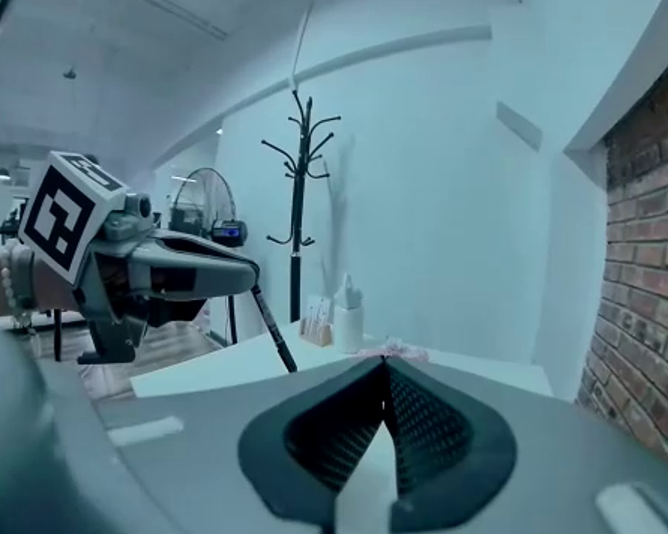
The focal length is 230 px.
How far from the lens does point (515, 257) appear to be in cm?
64.8

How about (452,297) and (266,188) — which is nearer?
(452,297)

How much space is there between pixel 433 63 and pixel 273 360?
1.306 metres

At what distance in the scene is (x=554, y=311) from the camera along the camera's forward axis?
19.16 inches

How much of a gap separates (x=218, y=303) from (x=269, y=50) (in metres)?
2.162

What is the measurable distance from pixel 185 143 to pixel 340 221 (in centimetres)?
270.7

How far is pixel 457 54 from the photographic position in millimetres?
662

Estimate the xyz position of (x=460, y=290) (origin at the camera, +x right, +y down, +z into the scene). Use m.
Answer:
(0.482, 0.098, 0.788)

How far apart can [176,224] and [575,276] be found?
144.60 inches

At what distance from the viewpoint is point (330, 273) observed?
1.181m

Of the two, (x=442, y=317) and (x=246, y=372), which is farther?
(x=442, y=317)

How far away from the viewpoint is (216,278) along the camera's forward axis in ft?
0.589

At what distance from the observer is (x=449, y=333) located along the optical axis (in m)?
0.826

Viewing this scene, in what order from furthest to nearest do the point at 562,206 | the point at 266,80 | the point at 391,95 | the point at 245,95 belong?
1. the point at 245,95
2. the point at 266,80
3. the point at 391,95
4. the point at 562,206

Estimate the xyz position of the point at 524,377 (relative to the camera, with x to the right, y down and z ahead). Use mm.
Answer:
(427, 275, 388)

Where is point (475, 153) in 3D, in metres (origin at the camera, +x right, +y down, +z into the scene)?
(0.530, -0.440, 0.697)

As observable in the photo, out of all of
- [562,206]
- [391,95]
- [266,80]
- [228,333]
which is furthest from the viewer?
[228,333]

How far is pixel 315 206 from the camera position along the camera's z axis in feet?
3.964

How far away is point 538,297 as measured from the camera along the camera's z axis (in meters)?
0.538

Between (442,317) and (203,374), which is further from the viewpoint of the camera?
(442,317)

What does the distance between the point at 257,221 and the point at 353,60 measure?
1.158 metres

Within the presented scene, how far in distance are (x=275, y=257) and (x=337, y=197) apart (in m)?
0.580

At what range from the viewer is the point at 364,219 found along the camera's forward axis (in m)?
1.032
